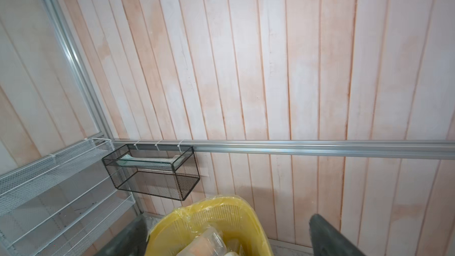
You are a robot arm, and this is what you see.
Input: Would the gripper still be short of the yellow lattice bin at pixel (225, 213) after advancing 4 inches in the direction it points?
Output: yep
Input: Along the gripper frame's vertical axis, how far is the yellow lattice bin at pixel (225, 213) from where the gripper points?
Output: 12.0 inches down
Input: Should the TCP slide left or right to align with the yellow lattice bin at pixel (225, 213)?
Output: left
